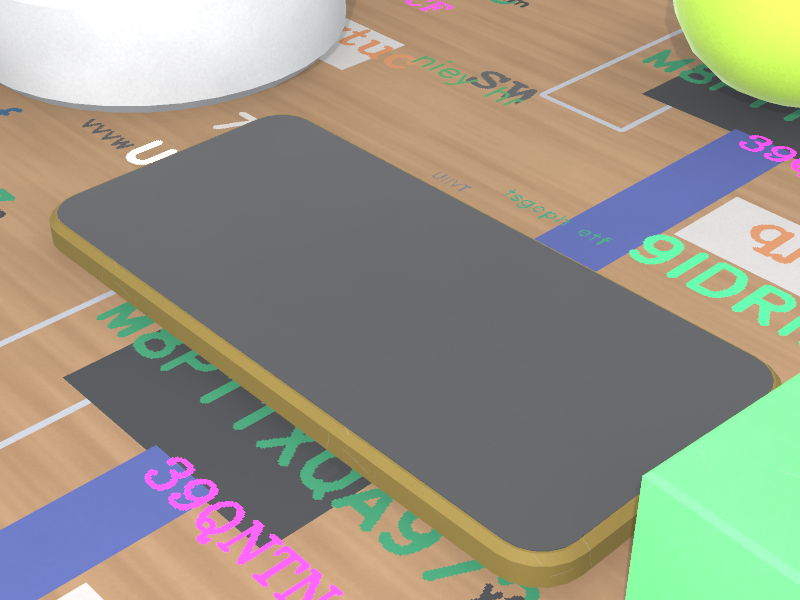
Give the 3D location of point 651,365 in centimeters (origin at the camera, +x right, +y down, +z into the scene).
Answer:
(4.9, 1.3, 26.2)

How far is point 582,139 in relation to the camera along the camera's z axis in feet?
1.16

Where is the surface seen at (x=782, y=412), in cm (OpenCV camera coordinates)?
(5.6, 1.7, 19.9)

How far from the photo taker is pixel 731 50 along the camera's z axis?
0.34 metres

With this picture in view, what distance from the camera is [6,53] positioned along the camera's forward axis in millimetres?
363

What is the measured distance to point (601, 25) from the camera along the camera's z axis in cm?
41.2

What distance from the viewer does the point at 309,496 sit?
244 millimetres

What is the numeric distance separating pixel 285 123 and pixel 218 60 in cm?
3.1

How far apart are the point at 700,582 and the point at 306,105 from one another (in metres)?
0.21

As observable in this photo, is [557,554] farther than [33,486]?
No

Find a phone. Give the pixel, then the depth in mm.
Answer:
(415,337), 270 mm

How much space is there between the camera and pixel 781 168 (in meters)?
0.34

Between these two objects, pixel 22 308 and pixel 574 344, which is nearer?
pixel 574 344

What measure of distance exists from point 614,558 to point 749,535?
56 mm

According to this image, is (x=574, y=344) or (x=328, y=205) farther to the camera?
(x=328, y=205)

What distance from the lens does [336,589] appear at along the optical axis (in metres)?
0.23

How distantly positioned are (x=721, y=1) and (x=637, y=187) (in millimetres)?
52

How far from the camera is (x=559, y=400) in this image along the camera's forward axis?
25.4 cm
